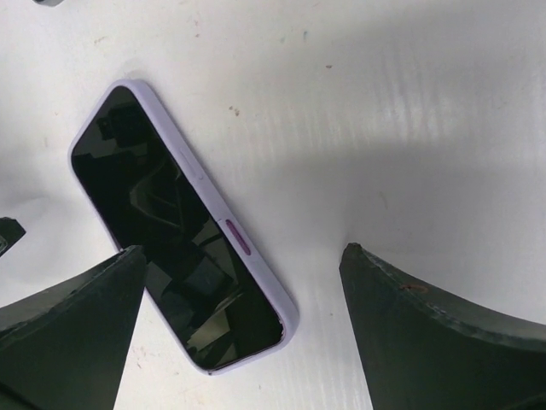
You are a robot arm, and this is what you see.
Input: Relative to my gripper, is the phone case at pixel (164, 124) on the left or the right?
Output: left
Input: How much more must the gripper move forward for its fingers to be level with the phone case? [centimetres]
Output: 6.3 cm
